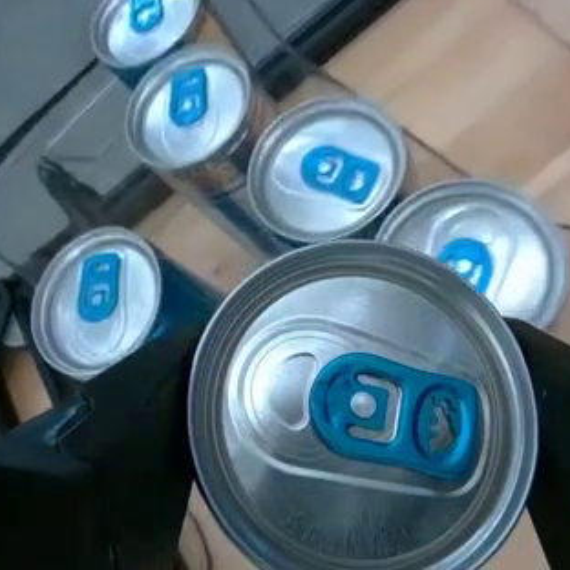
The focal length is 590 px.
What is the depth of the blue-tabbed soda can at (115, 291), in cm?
21.0
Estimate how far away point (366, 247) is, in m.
0.092
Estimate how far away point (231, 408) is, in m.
0.086
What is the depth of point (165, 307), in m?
0.200
